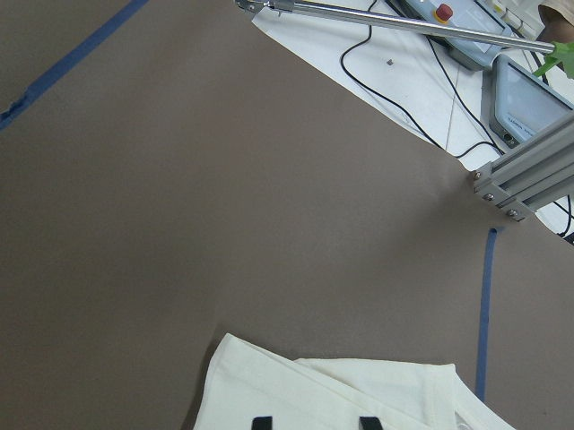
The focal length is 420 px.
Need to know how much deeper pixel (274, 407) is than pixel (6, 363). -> Something like 48 millimetres.
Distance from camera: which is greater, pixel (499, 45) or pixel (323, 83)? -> Pixel (499, 45), I'd say.
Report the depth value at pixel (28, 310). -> 224 millimetres, roughly.
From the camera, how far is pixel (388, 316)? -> I'd estimate 328 millimetres.
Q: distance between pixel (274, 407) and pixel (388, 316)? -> That's roughly 119 millimetres.
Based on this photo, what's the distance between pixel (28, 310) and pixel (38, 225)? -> They're about 51 millimetres apart.
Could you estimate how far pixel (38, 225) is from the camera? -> About 245 millimetres.
